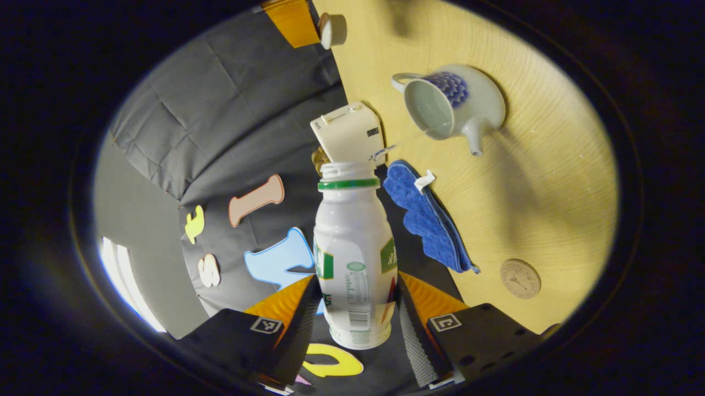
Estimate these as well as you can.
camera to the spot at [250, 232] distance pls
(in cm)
61.4 cm
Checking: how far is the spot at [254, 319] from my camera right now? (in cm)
5.9 cm
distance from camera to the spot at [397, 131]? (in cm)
35.8 cm
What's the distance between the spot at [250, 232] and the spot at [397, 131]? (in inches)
26.0 in
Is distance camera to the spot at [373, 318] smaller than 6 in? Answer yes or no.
Yes
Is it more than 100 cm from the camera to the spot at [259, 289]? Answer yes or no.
No
